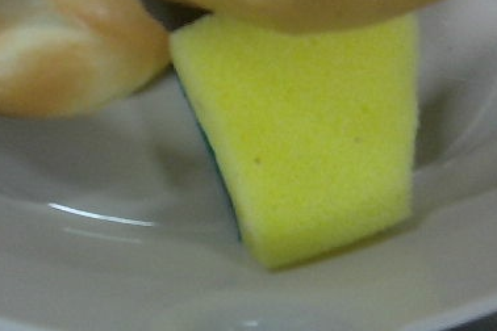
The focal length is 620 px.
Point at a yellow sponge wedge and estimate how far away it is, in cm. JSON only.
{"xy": [307, 116], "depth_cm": 13.8}
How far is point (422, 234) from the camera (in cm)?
15.6
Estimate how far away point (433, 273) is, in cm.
14.1
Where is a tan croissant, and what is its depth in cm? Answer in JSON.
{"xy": [12, 40], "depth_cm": 13.0}
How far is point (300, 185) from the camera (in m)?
0.14
